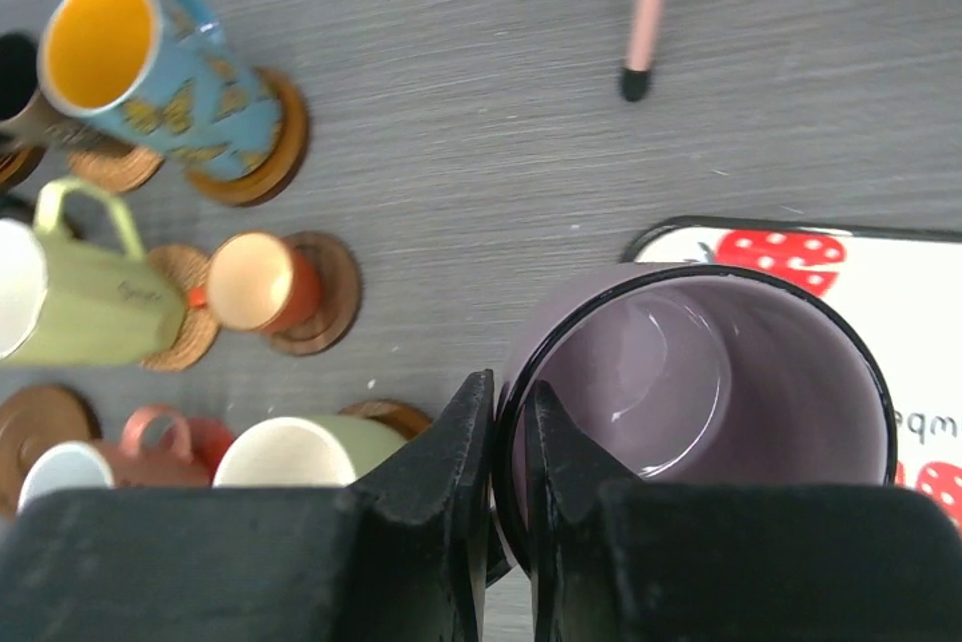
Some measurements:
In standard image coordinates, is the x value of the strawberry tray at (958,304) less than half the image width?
No

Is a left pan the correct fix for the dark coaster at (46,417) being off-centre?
Yes

